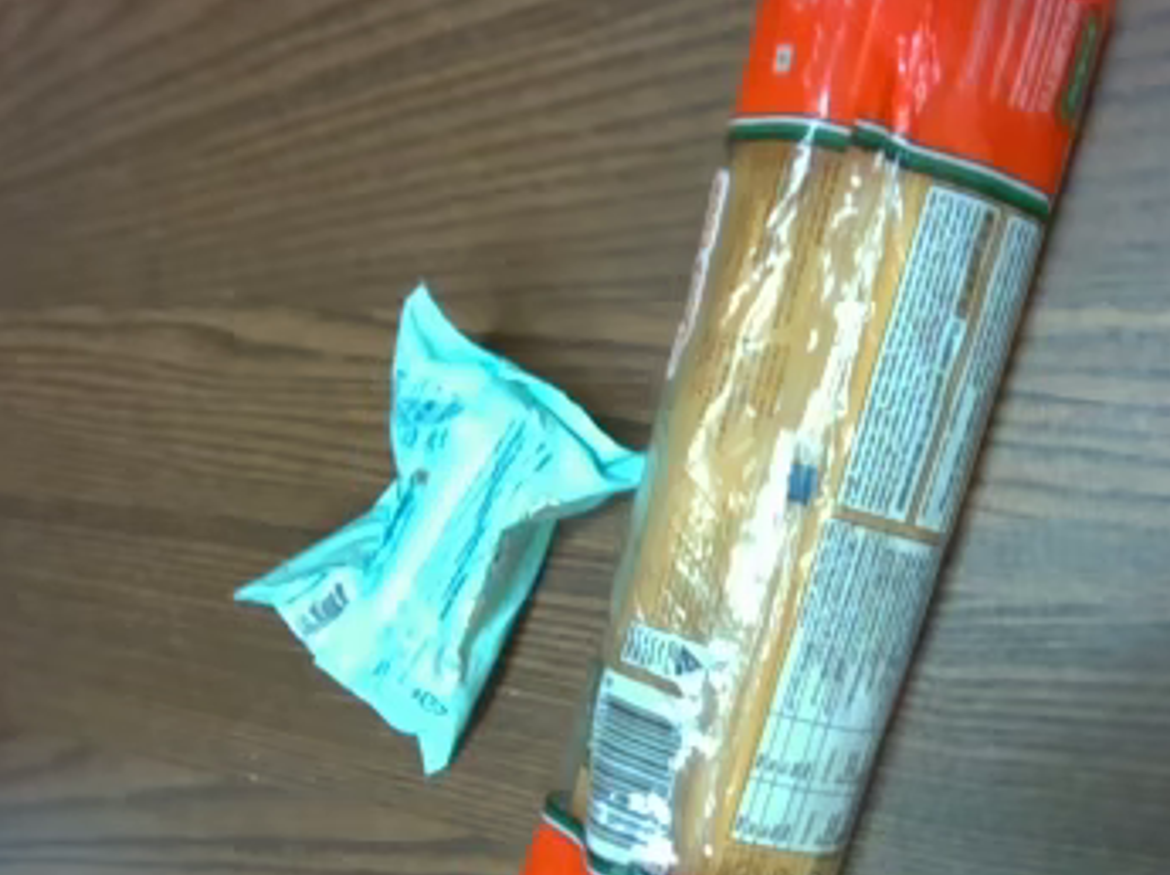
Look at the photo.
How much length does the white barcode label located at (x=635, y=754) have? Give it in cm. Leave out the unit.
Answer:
4.3
